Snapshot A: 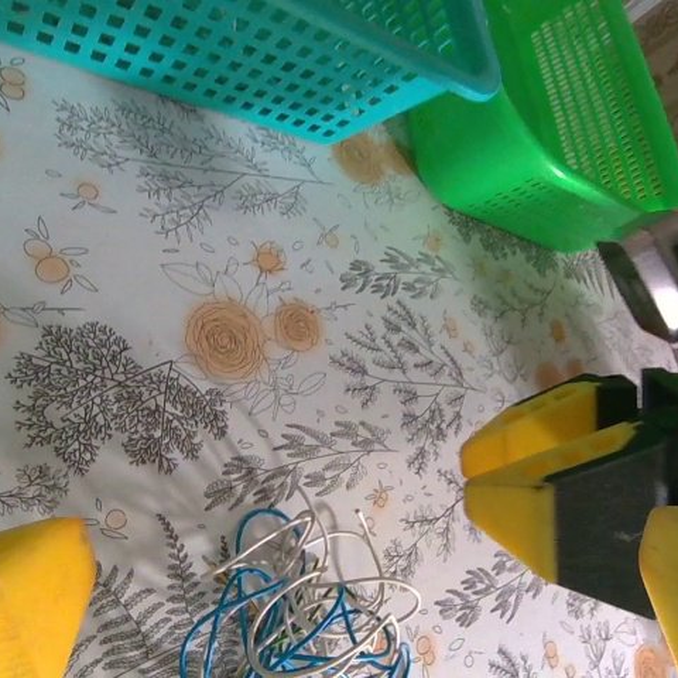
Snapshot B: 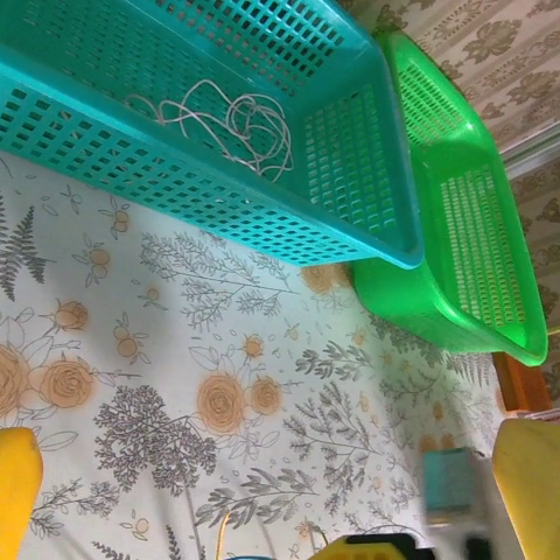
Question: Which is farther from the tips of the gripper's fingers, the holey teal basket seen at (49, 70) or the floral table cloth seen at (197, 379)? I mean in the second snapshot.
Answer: floral table cloth

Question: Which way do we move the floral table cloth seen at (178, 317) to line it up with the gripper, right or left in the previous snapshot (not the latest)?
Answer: right

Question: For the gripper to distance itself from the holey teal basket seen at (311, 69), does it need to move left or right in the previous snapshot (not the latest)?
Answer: right

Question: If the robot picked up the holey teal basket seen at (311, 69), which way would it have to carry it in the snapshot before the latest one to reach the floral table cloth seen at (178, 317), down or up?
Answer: down

